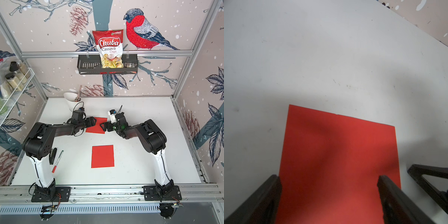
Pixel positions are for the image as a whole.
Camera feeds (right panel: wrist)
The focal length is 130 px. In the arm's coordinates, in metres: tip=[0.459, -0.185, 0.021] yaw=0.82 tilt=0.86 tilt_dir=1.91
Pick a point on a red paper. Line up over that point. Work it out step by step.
Red paper: pixel (336, 155)
Where the gripper would land: (320, 175)
Gap right in the picture ≈ 0.017 m
Gap up in the picture ≈ 0.016 m
Picture right, in the arm's axes = (cos(yaw), sin(yaw)) = (cos(0.82), sin(0.82)) = (0.682, 0.731)
Picture up, in the arm's axes = (-sin(yaw), cos(yaw)) = (-0.731, 0.682)
Move = gap right × picture right + gap up × picture up = 0.017 × (0.682, 0.731) + 0.016 × (-0.731, 0.682) = (0.000, 0.023) m
Goal = tip + move = (0.459, -0.185) + (0.000, 0.023) = (0.459, -0.162) m
Length of the move = √(0.000² + 0.023²) = 0.023 m
Lined up to begin with (within 0.02 m)? 0.023 ≥ 0.02, so no
